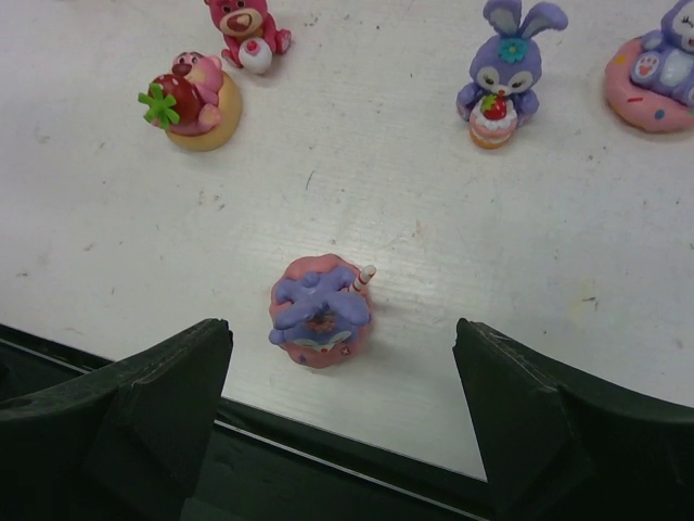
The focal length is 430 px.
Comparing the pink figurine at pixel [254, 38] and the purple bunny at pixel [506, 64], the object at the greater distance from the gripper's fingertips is the pink figurine.
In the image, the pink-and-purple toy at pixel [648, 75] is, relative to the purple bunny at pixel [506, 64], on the right.
